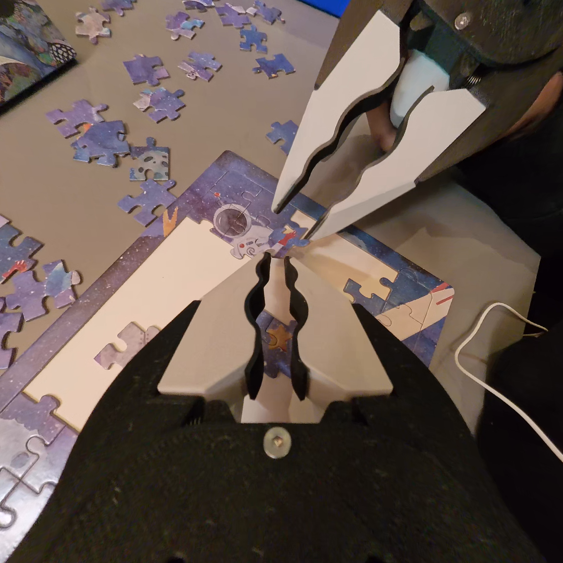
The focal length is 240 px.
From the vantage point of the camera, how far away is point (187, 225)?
17.2 cm

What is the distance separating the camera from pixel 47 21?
18.1 centimetres

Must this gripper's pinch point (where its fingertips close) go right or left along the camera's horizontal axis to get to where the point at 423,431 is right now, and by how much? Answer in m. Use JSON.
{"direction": "right", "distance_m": 0.034}

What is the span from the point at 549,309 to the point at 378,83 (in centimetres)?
22.9

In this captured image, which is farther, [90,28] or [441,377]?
[90,28]

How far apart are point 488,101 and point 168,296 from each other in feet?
0.65

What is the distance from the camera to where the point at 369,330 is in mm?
83

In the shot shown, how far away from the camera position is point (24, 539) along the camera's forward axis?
4.2 centimetres

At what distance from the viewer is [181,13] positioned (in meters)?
0.24

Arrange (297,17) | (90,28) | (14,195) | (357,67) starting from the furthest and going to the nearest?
(297,17) → (90,28) → (14,195) → (357,67)

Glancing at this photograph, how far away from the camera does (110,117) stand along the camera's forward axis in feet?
0.63

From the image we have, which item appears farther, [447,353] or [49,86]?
[49,86]

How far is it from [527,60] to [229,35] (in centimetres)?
26.6

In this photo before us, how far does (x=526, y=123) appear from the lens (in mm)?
160

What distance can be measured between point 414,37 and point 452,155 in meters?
0.06

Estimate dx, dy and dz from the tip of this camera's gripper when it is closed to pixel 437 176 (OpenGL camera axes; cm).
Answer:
(14.6, 8.5, -6.9)

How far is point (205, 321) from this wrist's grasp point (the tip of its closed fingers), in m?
0.08

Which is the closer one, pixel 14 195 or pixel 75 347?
pixel 75 347

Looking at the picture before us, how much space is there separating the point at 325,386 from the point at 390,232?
166 mm

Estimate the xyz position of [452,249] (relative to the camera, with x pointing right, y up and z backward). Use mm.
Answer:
(144, 27, -199)

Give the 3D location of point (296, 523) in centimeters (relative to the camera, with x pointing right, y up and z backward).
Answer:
(0.3, -4.1, -4.0)

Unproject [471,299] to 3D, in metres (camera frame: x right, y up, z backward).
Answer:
(0.150, -0.014, -0.187)

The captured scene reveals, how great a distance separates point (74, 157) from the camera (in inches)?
6.89

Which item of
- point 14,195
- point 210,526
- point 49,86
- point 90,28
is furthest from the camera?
point 90,28

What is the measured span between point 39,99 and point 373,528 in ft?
1.03

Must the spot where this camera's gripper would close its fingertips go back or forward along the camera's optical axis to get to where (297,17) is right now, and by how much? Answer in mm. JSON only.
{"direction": "forward", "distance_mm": 114}

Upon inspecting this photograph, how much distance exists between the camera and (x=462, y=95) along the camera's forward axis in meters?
0.11
